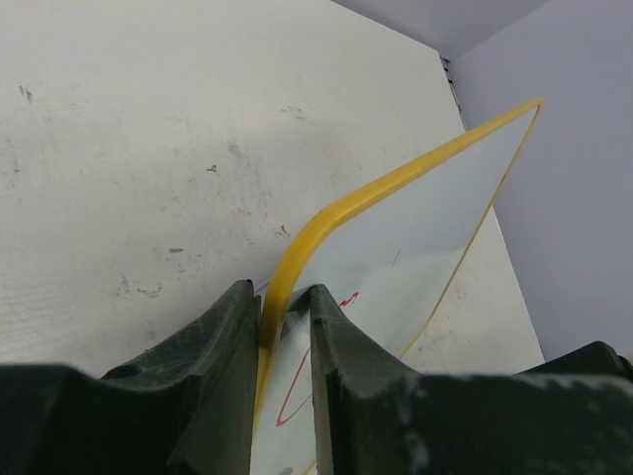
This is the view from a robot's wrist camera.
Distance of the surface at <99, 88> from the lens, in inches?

13.3 inches

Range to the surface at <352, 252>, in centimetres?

15.8 centimetres

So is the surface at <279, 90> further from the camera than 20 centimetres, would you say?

yep

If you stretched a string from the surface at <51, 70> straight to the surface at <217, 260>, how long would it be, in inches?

7.7 inches

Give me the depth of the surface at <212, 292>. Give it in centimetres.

35.8 centimetres

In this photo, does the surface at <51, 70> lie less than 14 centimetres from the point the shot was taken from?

nope

